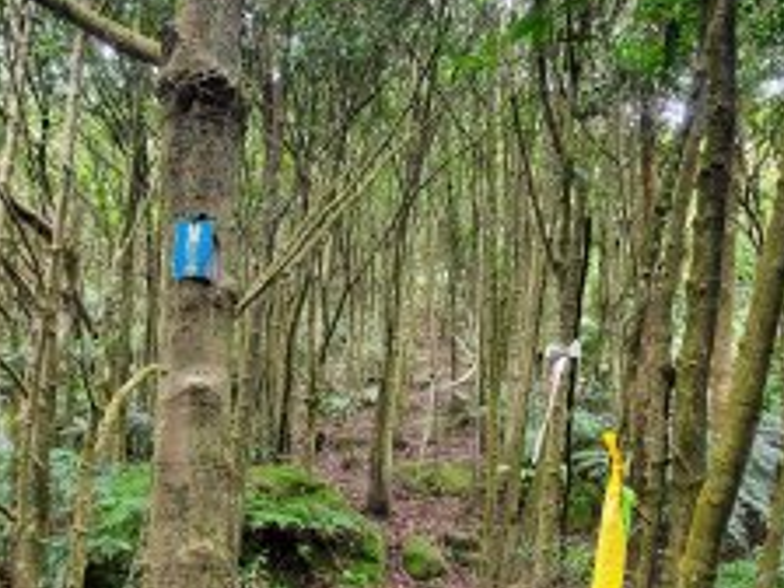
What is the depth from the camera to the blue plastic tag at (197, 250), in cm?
133.7
